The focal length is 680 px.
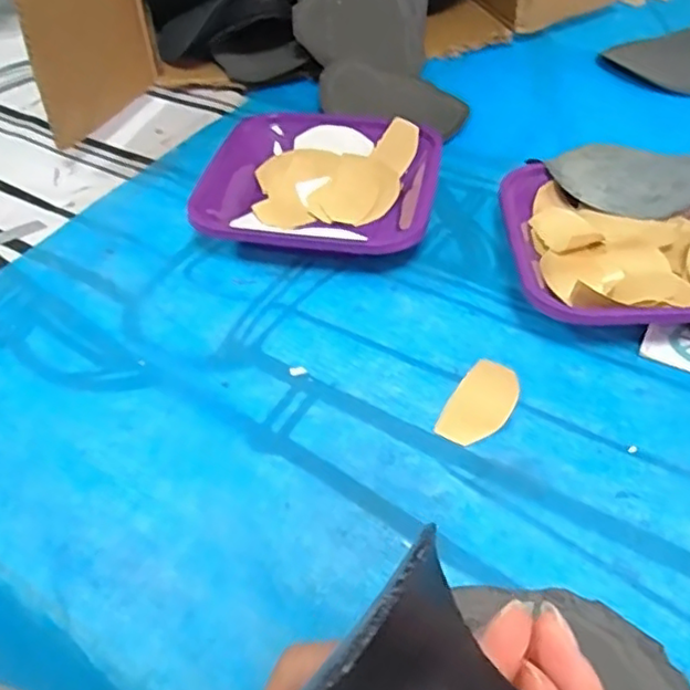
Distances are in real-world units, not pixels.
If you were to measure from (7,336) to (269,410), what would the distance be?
201mm

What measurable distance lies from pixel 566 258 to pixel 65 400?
36.1 centimetres

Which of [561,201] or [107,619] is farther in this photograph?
[561,201]

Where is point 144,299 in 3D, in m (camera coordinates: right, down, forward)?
(-0.146, -0.033, 0.499)

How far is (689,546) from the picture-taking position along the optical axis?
0.357 metres

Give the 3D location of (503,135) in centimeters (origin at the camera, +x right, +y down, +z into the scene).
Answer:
(15.5, -20.4, 66.8)

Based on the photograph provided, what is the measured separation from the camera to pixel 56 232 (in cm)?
57.2

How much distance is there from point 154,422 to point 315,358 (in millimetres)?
112

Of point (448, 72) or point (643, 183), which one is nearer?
point (643, 183)

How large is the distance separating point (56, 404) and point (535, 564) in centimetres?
30.4

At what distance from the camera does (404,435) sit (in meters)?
0.413

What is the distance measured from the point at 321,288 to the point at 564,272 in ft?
0.580

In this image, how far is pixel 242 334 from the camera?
1.561 ft

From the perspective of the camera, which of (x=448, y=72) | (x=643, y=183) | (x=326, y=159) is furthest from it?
(x=448, y=72)

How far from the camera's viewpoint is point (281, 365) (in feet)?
1.487

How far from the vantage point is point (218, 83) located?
0.757 m

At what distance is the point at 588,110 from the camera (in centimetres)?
70.5

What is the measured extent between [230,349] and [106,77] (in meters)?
0.332

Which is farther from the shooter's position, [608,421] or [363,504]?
[608,421]

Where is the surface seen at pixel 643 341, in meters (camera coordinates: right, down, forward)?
(0.200, -0.003, 0.459)

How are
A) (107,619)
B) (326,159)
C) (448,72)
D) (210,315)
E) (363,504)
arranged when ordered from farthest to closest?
(448,72) → (326,159) → (210,315) → (363,504) → (107,619)

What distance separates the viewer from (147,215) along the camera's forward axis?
56.6 centimetres

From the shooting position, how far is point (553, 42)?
32.26 inches
